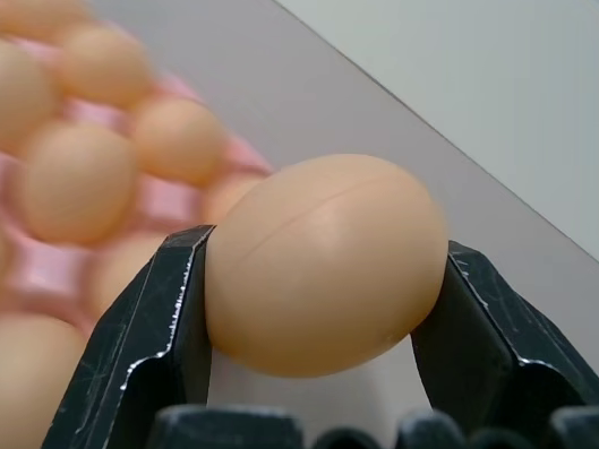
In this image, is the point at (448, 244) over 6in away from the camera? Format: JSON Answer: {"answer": false}
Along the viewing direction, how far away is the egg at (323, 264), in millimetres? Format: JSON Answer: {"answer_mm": 70}
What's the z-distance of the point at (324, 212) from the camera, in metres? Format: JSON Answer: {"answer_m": 0.072}
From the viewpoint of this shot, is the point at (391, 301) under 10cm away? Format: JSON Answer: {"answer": true}
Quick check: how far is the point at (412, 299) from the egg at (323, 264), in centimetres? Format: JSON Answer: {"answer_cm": 1.7}
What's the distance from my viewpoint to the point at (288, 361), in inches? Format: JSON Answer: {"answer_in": 2.9}
